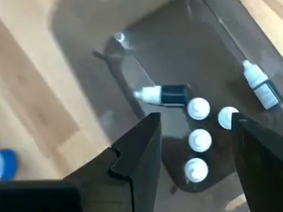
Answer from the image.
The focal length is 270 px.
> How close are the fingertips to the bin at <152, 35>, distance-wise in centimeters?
17.9 centimeters.
